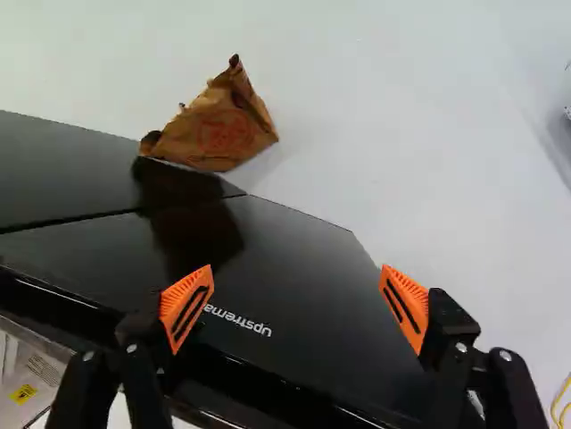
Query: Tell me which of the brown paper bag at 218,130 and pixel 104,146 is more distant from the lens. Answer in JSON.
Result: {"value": "brown paper bag at 218,130"}
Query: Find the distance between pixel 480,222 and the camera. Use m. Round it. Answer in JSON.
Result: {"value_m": 0.87}
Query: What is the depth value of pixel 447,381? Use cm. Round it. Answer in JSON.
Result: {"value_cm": 9}
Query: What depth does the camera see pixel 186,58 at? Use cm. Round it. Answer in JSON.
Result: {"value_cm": 89}
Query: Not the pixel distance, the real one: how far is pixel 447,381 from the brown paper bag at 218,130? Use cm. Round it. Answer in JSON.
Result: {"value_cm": 78}
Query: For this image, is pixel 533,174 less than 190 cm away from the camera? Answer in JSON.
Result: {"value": true}
